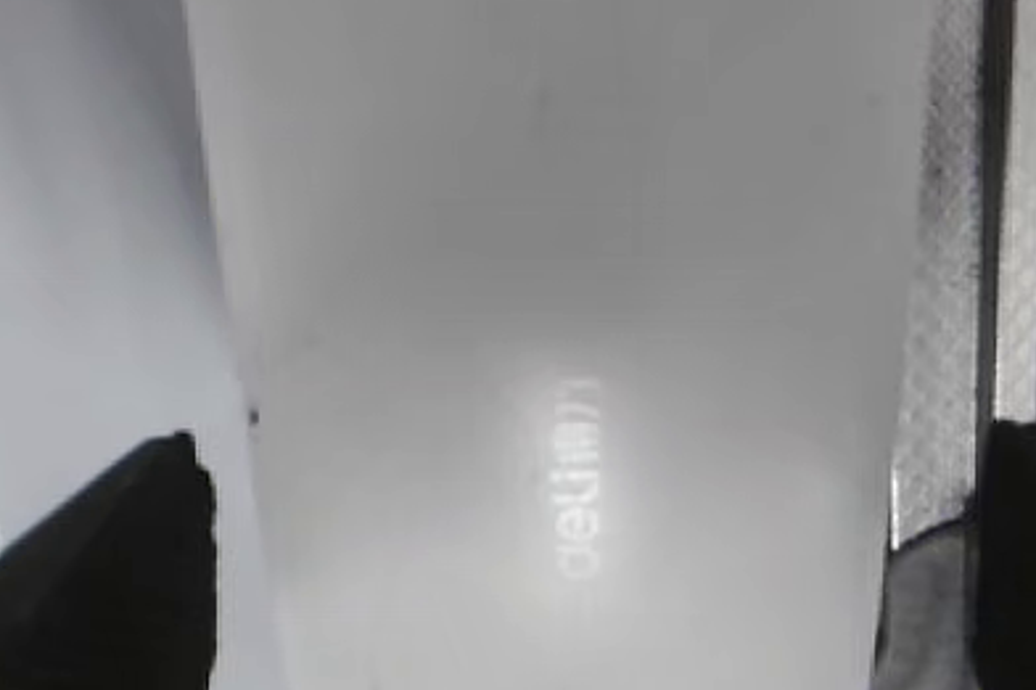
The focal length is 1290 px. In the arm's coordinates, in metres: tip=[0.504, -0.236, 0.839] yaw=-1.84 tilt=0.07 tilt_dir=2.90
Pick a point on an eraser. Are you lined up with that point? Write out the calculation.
Eraser: pixel (574, 300)
Going straight down, the gripper lands at: (590, 494)
Offset right in the picture ~ -0.001 m
Offset up in the picture ~ 0.020 m
Picture right, in the arm's axes = (cos(yaw), sin(yaw)) = (cos(-1.84), sin(-1.84)) = (-0.266, -0.964)
Picture up, in the arm's axes = (-sin(yaw), cos(yaw)) = (0.964, -0.266)
Move = offset right * picture right + offset up * picture up = -0.001 * (-0.266, -0.964) + 0.020 * (0.964, -0.266) = (0.020, -0.004) m
New position = tip + move = (0.504, -0.236) + (0.020, -0.004) = (0.524, -0.240) m
Length of the move = sqrt(0.020**2 + (-0.004)**2) = 0.02040 m
Lined up (within 0.02 m)? 0.02040 >= 0.02, so no
